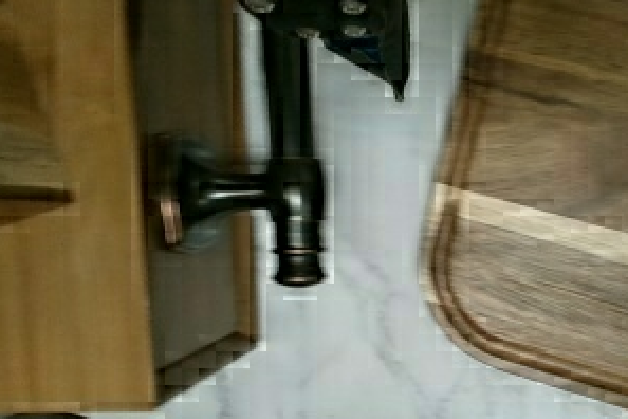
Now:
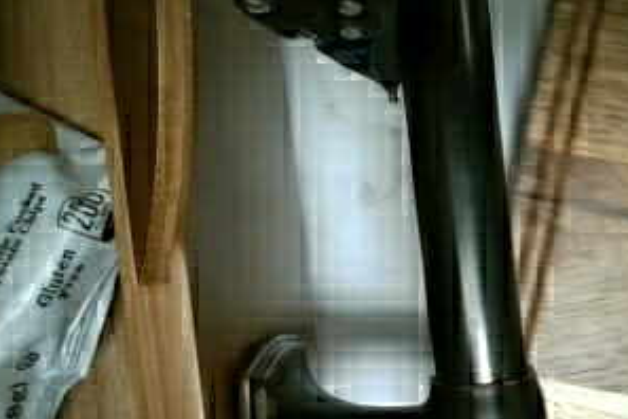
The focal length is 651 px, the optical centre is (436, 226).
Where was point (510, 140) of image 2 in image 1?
[461, 49]
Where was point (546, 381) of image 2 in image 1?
[473, 196]
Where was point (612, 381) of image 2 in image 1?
[515, 197]
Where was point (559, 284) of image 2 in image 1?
[485, 136]
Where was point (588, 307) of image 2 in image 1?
[501, 152]
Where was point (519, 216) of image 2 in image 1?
[461, 94]
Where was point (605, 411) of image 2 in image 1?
[508, 216]
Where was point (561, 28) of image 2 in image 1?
out of view
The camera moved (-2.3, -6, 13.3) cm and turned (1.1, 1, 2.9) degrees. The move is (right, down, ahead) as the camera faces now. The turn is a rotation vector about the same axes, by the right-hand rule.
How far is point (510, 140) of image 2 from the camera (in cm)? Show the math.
Same point in image 1: (461, 49)
Lens distortion: small
Without the rotation = (461, 49) rotated by (-1.1, -1, -2.9) degrees = (441, 62)
Shift in y = 62 - 140 = -78 px
Pixels from centre = 62 - 226 = -164 px
Depth = (focal length × move down - pixels from centre × move ahead) / shift = (651 × (-6) - (-164) × 13.3) / (-78) = (-3906 - (-2181.2)) / (-78) = -1724.8 / (-78) = 22.1 cm
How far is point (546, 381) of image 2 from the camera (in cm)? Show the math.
Same point in image 1: (473, 196)
Lens distortion: small
Without the rotation = (473, 196) rotated by (-1.1, -1, -2.9) degrees = (460, 207)
Shift in y = 207 - 381 = -174 px
Pixels from centre = 207 - 226 = -19 px
Depth = (focal length × move down - pixels from centre × move ahead) / shift = (651 × (-6) - (-19) × 13.3) / (-174) = (-3906 - (-252.7)) / (-174) = -3653.3 / (-174) = 21.0 cm
